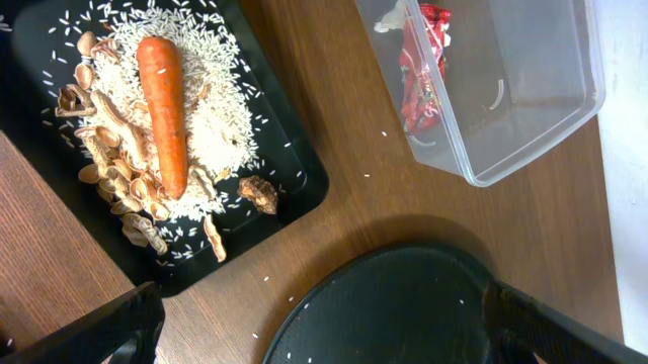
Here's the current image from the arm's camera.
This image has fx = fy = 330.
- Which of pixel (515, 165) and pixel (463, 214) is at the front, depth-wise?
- Pixel (515, 165)
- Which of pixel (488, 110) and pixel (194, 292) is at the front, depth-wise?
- Pixel (194, 292)
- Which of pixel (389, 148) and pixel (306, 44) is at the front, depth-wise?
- Pixel (306, 44)
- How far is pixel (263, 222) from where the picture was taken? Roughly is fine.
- ~32cm
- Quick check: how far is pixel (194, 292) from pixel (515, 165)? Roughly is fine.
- ~33cm
